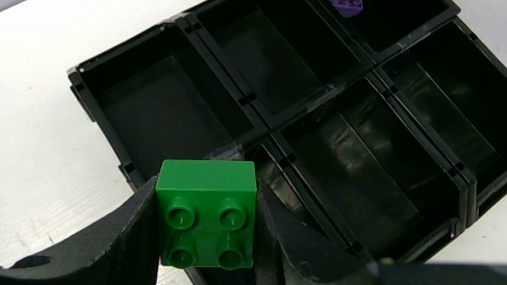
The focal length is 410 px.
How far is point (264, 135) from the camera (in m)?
0.348
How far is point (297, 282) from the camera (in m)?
0.056
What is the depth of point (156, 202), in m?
0.127
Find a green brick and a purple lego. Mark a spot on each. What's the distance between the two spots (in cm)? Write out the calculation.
Green brick: at (206, 197), depth ~ 12.7 cm
Purple lego: at (352, 8), depth ~ 44.7 cm
Gap in the image plane ~ 21.7 cm
Depth gap = 44.7 - 12.7 = 32.0 cm
Straight-line distance = sqrt(gap in the image plane**2 + depth gap**2) = sqrt(21.7**2 + 32.0**2) = 38.7 cm
